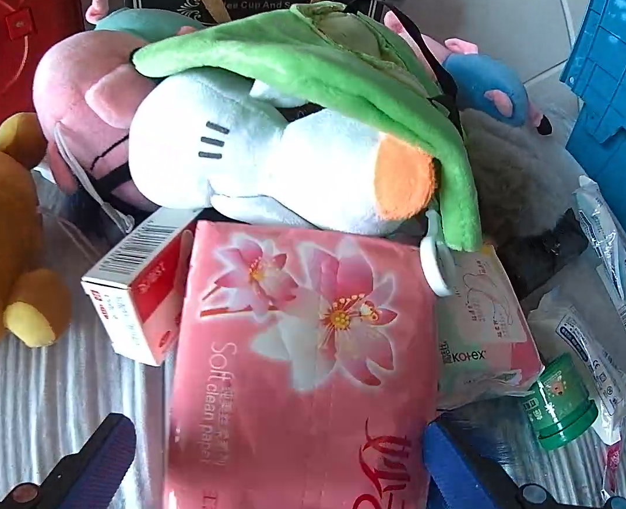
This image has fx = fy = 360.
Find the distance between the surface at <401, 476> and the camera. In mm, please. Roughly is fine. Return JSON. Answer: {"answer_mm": 91}
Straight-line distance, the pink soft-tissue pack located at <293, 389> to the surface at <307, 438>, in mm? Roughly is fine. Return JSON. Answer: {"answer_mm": 15}
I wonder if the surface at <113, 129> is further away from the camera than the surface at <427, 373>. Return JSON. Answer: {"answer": true}
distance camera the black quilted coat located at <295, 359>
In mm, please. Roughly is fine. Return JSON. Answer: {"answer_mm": null}
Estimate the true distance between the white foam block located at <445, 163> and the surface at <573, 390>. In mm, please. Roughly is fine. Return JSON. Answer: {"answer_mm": null}
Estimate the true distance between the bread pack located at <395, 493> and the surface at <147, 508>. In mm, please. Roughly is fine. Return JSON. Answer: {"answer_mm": null}
